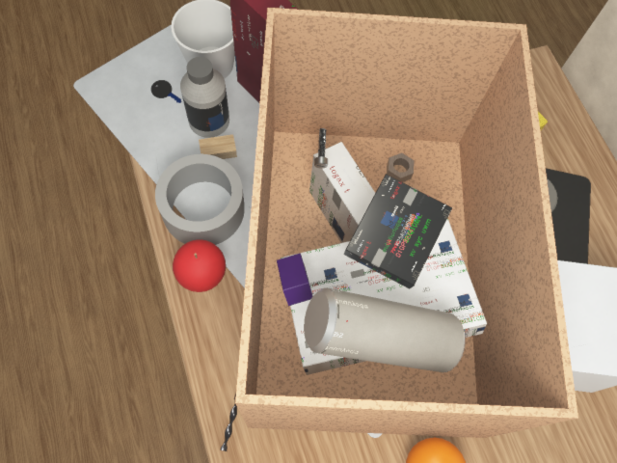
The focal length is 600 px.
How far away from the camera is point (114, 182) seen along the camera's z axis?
69.09 inches

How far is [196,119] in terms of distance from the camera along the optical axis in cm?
74.9

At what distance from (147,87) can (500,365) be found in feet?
1.861

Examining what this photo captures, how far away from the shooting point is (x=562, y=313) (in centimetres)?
48.6

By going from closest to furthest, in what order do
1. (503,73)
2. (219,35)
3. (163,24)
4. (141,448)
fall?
(503,73), (219,35), (141,448), (163,24)

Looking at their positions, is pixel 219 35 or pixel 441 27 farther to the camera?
pixel 219 35

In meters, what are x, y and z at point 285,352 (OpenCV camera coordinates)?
(-0.026, 0.137, 0.679)

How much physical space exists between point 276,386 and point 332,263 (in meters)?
0.163

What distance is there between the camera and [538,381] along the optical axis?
1.683 feet

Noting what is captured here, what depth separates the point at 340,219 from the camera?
0.691m

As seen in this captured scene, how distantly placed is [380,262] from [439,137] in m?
0.293

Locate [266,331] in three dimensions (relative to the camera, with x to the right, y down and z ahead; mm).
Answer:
(-48, 115, 687)

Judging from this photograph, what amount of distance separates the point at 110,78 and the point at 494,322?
58.5cm

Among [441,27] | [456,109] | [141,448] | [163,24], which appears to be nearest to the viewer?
[441,27]

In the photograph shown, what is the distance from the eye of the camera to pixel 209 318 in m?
0.694

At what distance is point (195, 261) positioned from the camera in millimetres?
660

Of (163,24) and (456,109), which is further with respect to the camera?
(163,24)

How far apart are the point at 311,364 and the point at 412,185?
1.011 feet

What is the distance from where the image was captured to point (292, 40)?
0.626 metres

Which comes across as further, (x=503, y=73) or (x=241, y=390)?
(x=503, y=73)

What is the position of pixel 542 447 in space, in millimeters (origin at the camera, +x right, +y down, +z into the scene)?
(257, 237, 658)

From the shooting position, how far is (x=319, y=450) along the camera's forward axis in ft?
2.114

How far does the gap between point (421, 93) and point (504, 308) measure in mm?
267
